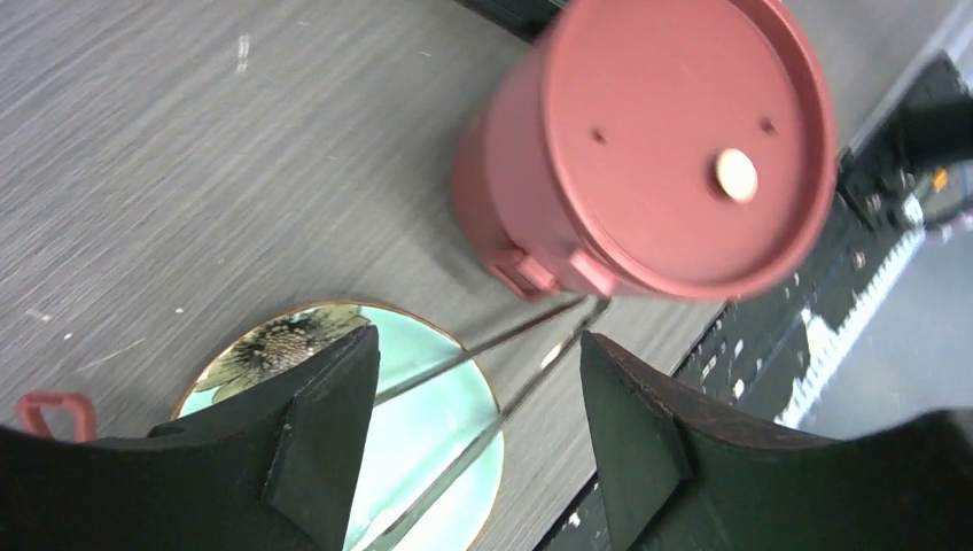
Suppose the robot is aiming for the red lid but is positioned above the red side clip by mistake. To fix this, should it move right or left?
right
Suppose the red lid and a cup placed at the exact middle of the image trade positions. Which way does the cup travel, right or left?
right
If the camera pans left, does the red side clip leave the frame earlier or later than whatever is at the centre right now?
later
